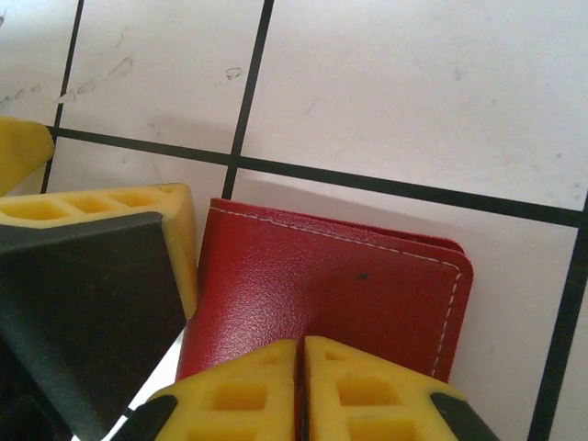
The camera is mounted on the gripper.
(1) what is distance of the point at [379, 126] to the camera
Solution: 104 millimeters.
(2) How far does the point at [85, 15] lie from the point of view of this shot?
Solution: 160 millimeters.
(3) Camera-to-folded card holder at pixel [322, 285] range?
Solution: 95 millimeters.
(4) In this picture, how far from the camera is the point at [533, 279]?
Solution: 87 millimeters.
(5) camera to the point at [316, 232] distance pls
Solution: 96 millimeters.
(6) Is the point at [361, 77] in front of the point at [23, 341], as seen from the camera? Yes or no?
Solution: No.
